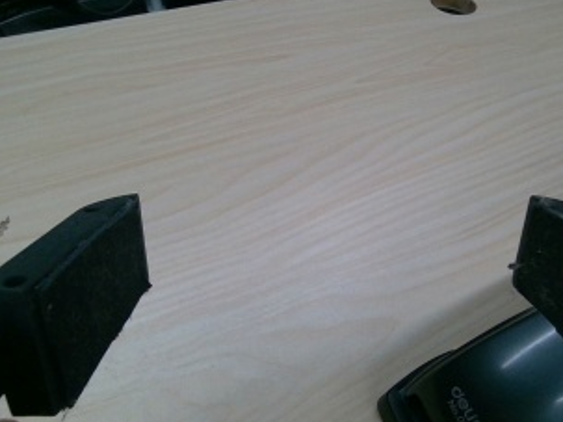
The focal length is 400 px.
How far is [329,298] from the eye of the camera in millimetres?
223

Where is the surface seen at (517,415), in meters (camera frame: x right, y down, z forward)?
(0.096, 0.083, 0.158)

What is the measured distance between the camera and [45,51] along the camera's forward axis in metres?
0.36

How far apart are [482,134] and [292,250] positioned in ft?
0.59

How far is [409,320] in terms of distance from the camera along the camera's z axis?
216 mm

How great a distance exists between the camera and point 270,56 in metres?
0.36

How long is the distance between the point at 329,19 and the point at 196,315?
0.32m

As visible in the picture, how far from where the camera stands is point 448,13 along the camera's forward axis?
41.0 cm

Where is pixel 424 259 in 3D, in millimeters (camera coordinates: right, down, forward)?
(86, 29, 238)

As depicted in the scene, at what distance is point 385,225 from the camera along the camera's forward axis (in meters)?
0.25

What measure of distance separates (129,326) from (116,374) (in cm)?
2.4

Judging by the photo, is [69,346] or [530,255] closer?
[69,346]

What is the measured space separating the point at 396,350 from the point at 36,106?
31.0 cm

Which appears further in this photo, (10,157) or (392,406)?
(10,157)

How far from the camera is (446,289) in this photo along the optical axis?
0.744 feet

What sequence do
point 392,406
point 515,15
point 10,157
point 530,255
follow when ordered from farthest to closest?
point 515,15, point 10,157, point 392,406, point 530,255

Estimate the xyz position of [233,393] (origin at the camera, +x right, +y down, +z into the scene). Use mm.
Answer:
(-23, 88, 195)

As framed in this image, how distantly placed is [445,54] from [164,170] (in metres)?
0.27

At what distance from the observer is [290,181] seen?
0.895 feet

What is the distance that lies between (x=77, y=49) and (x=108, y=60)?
35 millimetres

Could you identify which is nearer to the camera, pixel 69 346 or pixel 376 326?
pixel 69 346

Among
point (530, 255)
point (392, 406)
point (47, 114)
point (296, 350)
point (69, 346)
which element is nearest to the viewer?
point (69, 346)

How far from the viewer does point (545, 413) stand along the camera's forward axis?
157 millimetres
